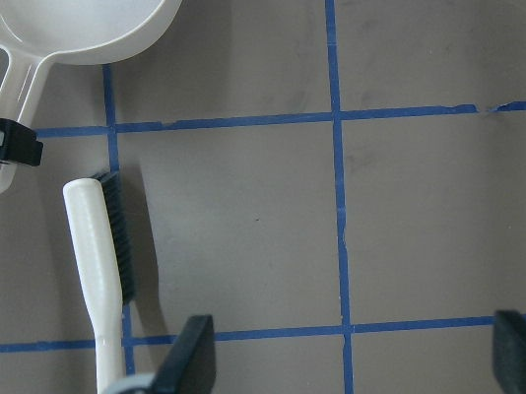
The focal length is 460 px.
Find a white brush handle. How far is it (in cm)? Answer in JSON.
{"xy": [93, 241], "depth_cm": 44.6}
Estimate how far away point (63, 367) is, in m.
0.506
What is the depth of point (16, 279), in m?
0.500
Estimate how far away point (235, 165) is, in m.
0.496
